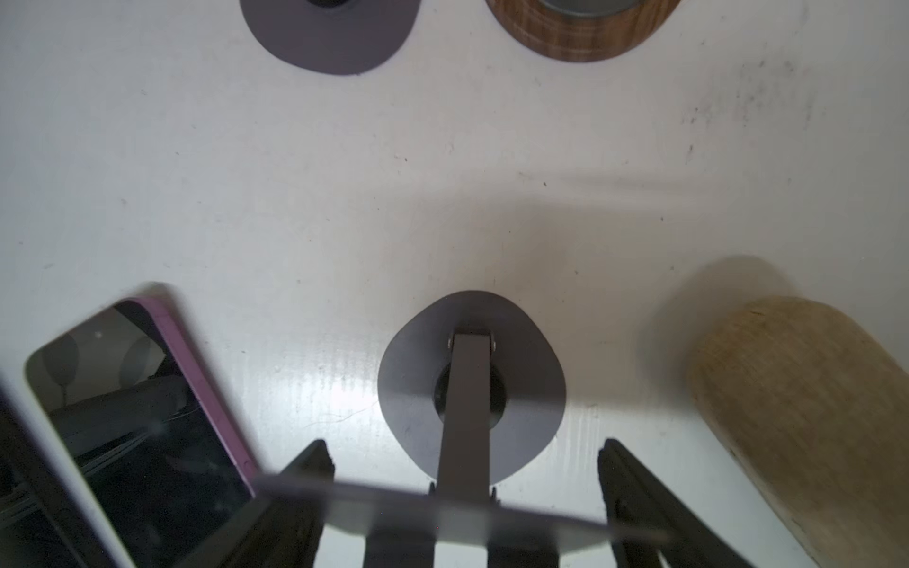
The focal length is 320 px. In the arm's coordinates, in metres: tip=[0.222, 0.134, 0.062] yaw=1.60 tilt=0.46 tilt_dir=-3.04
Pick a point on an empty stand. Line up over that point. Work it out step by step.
Empty stand: pixel (417, 379)
Spot straight below the gripper: (461, 461)
Error right in the image ~ -0.022 m
Error up in the image ~ 0.008 m
Image right, in the arm's axes = (cos(yaw), sin(yaw)) = (cos(1.60), sin(1.60)) = (-0.029, 1.000)
Image up, in the arm's axes = (-sin(yaw), cos(yaw)) = (-1.000, -0.029)
Move = error right * image right + error up * image up = -0.022 * (-0.029, 1.000) + 0.008 * (-1.000, -0.029) = (-0.007, -0.022) m
Goal = tip + move = (0.222, 0.134) + (-0.007, -0.022) = (0.215, 0.112) m
Length of the move = sqrt((-0.007)**2 + (-0.022)**2) = 0.023 m
Lined up already (within 0.02 m)? 0.023 >= 0.02, so no
